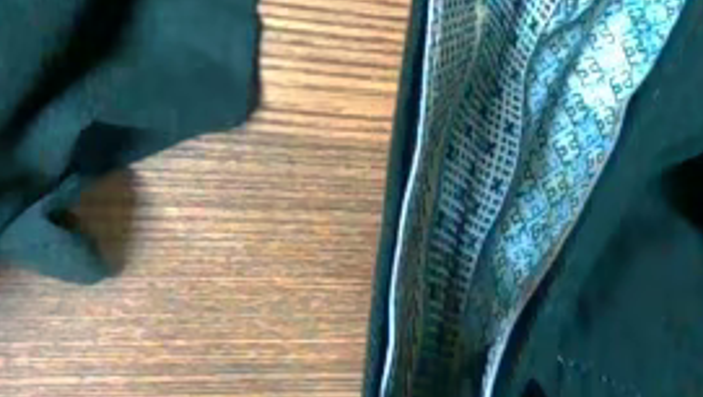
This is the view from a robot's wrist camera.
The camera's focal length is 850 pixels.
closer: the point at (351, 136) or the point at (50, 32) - the point at (50, 32)
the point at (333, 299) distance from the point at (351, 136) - 4.0 centimeters
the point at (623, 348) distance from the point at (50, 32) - 15.9 centimeters
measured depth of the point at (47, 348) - 20.2 centimeters
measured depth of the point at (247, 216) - 20.1 centimeters
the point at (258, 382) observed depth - 21.0 centimeters
